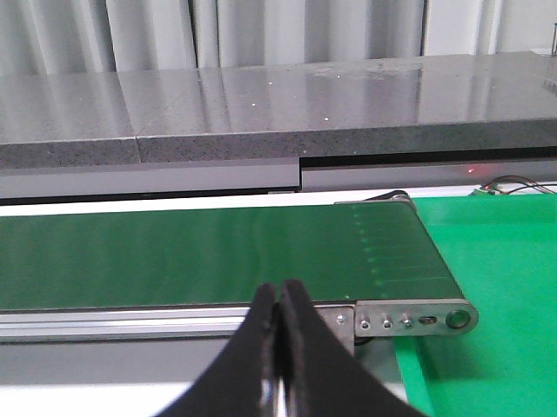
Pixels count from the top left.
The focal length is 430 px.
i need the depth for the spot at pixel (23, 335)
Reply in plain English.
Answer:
In camera coordinates, the spot at pixel (23, 335) has a depth of 31.2cm.
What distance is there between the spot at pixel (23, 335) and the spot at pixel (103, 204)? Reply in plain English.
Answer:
distance from the spot at pixel (23, 335) to the spot at pixel (103, 204) is roughly 33.0cm
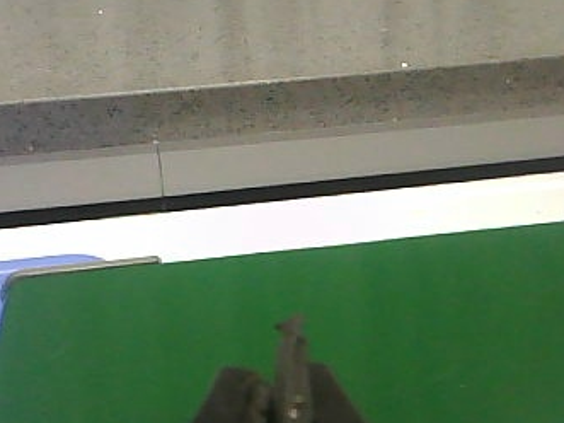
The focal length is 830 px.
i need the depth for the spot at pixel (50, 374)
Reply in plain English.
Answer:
In camera coordinates, the spot at pixel (50, 374) has a depth of 35.8cm.
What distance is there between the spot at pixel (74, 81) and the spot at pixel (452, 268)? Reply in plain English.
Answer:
distance from the spot at pixel (74, 81) to the spot at pixel (452, 268) is roughly 30.5cm
